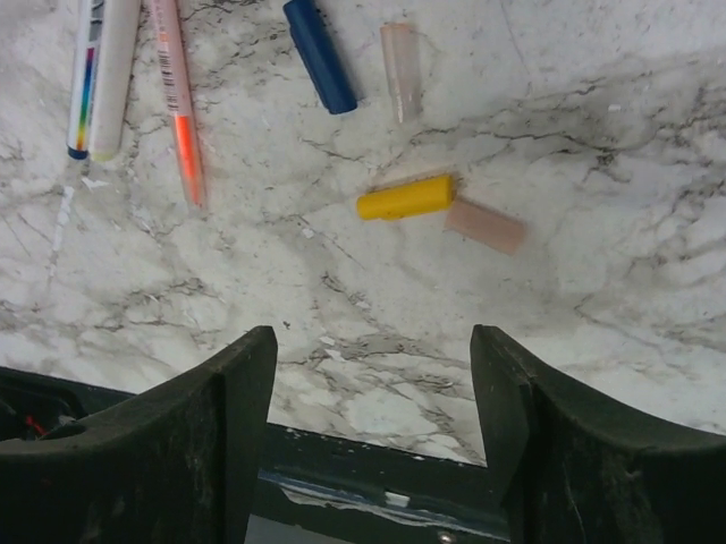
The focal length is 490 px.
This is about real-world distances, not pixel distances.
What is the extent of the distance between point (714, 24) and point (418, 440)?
9.65 inches

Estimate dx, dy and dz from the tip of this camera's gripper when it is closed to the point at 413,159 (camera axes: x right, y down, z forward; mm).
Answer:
(17, -65, 48)

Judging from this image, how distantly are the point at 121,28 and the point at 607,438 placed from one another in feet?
0.759

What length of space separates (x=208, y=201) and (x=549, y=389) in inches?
8.12

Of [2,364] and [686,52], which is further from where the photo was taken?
[2,364]

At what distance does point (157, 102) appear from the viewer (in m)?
0.231

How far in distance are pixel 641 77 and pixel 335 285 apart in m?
0.159

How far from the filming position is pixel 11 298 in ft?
1.260

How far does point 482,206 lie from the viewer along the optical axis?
0.642 feet

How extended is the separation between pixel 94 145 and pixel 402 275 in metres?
0.161

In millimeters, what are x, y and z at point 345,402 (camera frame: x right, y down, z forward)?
(-10, 80, 300)

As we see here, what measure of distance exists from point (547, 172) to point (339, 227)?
0.313 ft

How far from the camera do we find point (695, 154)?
0.156 meters

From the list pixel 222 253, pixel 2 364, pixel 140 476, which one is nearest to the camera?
pixel 140 476

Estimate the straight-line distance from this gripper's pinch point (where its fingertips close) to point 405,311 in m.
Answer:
0.095

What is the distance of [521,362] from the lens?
0.107 meters

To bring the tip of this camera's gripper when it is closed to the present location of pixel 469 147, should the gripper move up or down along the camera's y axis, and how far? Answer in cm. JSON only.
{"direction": "up", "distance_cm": 6.7}

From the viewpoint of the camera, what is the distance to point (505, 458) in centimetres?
10.5

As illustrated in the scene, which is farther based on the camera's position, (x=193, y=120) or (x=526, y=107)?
(x=193, y=120)

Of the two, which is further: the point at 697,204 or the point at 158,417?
the point at 697,204

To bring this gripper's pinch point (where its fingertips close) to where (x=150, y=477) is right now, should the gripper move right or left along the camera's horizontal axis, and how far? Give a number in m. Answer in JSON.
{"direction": "left", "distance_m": 0.034}

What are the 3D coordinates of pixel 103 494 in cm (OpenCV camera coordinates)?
(-3.1, 2.7, 6.1)

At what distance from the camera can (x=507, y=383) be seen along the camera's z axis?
10.0 cm

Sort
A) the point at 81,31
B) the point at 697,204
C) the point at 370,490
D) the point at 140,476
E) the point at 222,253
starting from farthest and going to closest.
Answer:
1. the point at 370,490
2. the point at 222,253
3. the point at 81,31
4. the point at 697,204
5. the point at 140,476

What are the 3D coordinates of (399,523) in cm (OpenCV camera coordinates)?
(2.7, 18.2, 35.2)

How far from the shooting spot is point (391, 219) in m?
0.214

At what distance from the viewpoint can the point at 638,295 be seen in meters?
0.190
